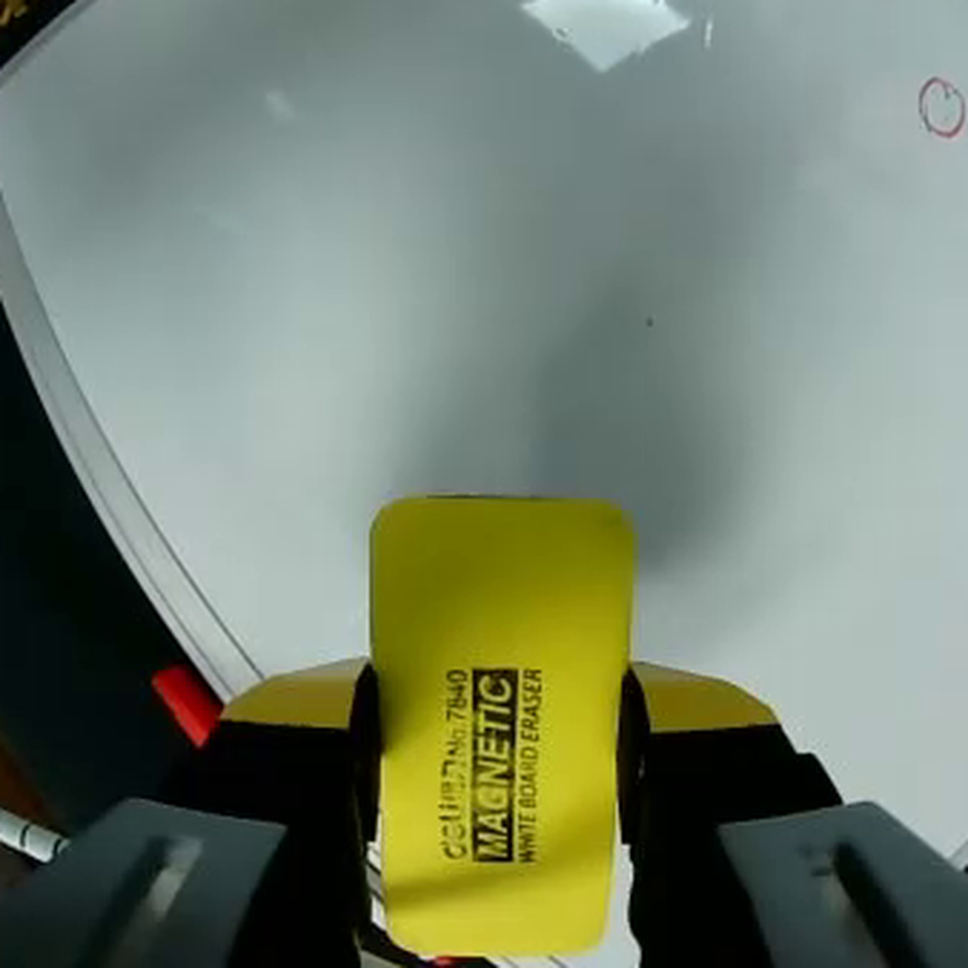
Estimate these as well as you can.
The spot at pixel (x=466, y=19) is 0 mm above the table.
